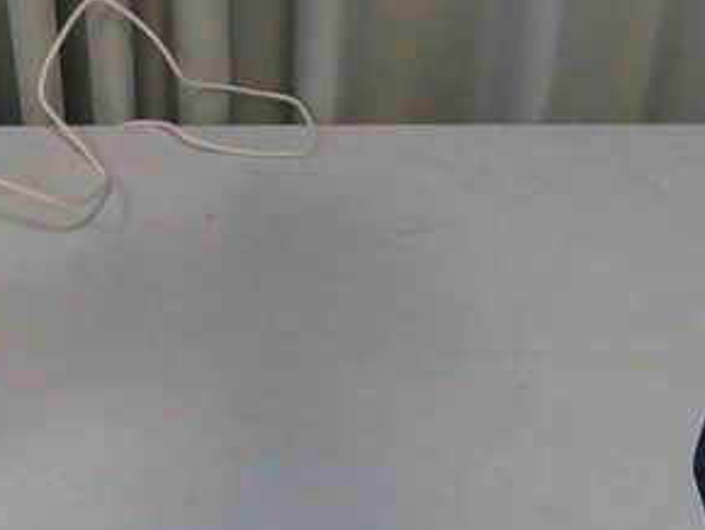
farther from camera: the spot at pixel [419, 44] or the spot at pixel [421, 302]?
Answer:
the spot at pixel [419, 44]
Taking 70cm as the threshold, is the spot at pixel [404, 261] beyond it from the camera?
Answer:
no
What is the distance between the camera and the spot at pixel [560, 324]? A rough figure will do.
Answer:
45cm
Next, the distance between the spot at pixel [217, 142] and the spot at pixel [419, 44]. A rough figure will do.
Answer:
15cm
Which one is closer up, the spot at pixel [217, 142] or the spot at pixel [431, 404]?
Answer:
the spot at pixel [431, 404]
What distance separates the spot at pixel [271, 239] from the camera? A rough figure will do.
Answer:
49cm
